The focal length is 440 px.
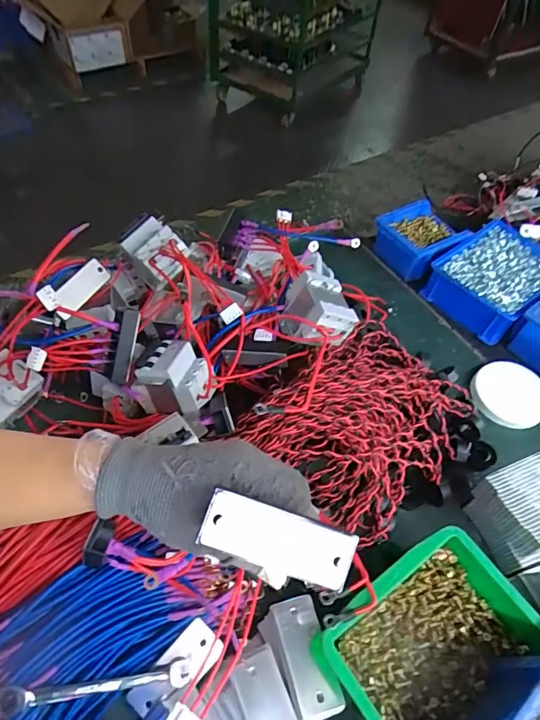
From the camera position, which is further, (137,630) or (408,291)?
(408,291)

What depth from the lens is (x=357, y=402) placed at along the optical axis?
1.517ft

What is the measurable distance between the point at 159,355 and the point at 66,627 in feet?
0.913

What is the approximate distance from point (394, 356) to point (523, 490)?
0.207 m

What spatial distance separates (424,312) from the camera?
718mm

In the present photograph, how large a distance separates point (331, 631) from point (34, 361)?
369mm

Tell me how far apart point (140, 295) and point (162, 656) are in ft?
1.426

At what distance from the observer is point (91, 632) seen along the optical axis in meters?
0.390

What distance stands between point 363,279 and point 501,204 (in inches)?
14.24

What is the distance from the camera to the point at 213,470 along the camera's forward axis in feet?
0.844

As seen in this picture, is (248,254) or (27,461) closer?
(27,461)

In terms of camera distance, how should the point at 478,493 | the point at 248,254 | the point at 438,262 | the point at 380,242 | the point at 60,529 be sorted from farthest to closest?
the point at 380,242 → the point at 438,262 → the point at 248,254 → the point at 478,493 → the point at 60,529

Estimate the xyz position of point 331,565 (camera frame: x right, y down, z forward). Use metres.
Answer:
(0.033, 0.111, 0.232)

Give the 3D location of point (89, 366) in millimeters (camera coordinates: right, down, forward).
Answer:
(-201, 8, 481)

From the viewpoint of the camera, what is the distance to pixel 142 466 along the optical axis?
0.260 meters

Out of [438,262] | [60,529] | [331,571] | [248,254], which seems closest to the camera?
[331,571]

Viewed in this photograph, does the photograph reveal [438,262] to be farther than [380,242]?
No

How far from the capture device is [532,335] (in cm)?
65.5

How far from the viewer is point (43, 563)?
0.423 metres

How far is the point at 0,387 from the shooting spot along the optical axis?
1.561 ft

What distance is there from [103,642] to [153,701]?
0.069 m

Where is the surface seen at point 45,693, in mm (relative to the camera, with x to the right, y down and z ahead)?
(-190, 282, 352)

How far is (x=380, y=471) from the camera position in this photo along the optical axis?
1.417 ft
